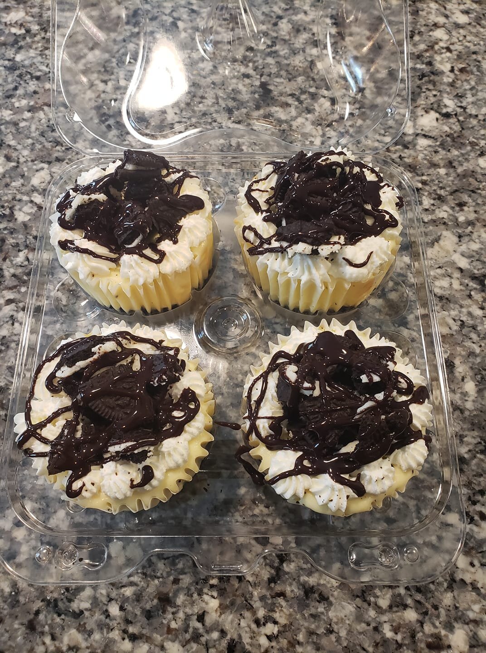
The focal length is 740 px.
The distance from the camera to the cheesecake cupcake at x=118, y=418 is 0.261 meters.
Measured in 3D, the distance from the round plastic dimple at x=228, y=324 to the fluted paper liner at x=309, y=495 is 0.087 meters.
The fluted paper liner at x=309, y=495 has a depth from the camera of 0.262 meters.
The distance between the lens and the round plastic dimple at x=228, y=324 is 0.317 meters.
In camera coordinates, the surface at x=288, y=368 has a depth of 0.273 meters.
